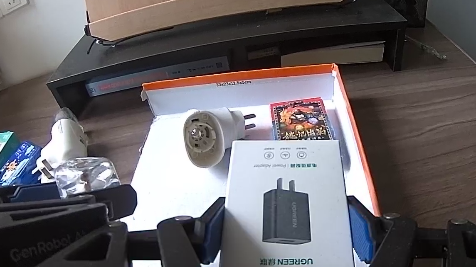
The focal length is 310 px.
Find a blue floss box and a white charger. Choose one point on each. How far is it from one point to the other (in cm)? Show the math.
Blue floss box: pixel (25, 167), depth ≈ 27.8 cm
White charger: pixel (210, 131), depth ≈ 28.2 cm
Difference across the image ≈ 25.2 cm
Depth difference = 28.2 − 27.8 = 0.4 cm
Total distance = √(difference across the image² + depth difference²) = √(25.2² + 0.4²) = 25.2 cm
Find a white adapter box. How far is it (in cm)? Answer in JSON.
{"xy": [286, 226], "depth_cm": 11.9}
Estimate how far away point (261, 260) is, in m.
0.109
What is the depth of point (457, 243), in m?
0.072
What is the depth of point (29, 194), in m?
0.135
